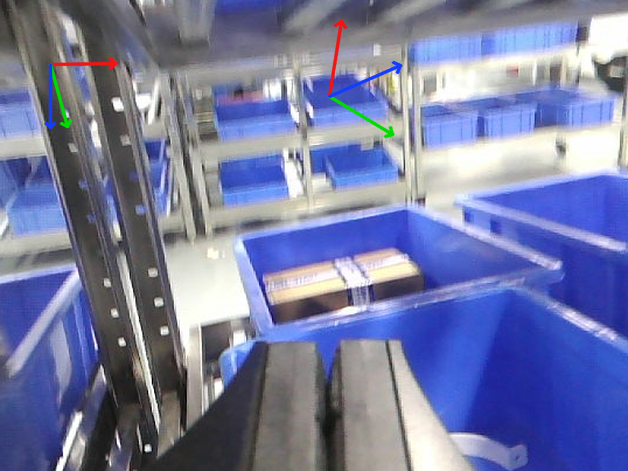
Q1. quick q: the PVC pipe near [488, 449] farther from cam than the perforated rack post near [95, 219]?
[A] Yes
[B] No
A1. B

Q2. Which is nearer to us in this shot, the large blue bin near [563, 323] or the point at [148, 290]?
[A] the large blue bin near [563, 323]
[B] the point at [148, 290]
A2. A

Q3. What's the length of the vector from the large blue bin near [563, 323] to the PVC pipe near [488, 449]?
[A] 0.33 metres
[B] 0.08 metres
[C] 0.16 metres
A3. C

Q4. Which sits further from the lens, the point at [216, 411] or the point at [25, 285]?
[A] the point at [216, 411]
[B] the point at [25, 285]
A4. B

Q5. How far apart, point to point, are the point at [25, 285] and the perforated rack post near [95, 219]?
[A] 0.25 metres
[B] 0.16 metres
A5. A

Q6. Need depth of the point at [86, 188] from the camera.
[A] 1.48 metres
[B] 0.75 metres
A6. B

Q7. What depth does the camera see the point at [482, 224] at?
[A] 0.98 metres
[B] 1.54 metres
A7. A

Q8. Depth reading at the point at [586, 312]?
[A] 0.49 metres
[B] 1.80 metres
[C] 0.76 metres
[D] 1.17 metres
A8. C

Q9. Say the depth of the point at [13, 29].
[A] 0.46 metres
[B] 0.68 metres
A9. B

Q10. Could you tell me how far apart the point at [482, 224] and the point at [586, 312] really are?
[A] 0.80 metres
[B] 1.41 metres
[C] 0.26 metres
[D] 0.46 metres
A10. C

